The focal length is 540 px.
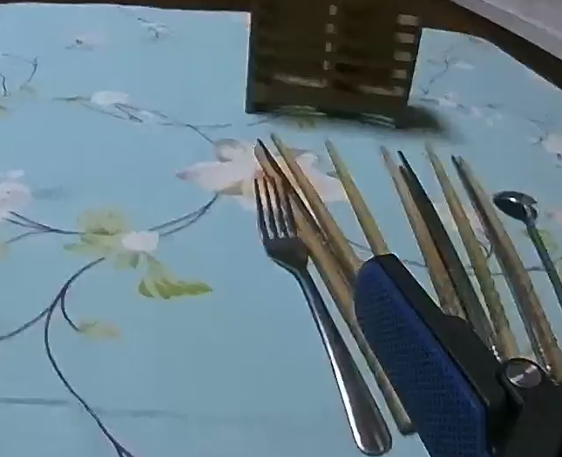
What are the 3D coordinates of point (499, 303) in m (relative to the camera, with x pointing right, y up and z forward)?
(0.122, -0.045, 0.280)

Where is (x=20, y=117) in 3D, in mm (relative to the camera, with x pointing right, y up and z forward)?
(-198, 82, 369)

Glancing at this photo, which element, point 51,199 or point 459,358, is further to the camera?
point 51,199

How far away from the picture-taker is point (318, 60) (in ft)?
1.391

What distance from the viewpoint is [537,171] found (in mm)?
418

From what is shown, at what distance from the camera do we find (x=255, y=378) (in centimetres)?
21.8

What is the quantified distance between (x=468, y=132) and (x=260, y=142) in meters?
0.203

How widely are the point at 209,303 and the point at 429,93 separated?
384mm

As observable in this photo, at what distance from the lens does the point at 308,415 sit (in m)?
0.207

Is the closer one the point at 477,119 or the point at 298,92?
the point at 298,92

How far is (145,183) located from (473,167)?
0.254 metres

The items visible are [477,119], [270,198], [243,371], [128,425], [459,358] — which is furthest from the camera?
[477,119]

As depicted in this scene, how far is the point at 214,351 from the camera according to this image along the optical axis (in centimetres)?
22.6

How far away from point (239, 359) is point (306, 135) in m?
0.231

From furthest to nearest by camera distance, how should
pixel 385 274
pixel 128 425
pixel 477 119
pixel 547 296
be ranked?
1. pixel 477 119
2. pixel 547 296
3. pixel 128 425
4. pixel 385 274

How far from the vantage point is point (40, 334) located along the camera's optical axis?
0.210 metres

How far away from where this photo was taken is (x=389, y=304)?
0.343 ft

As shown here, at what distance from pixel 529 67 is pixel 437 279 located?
0.604 meters

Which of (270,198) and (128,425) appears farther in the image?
(270,198)

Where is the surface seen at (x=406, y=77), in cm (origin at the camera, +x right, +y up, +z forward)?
(11.0, 12.0, 43.6)

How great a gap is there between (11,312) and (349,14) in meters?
0.327

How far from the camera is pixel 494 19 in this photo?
80.8 cm

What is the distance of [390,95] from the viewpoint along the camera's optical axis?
1.455ft
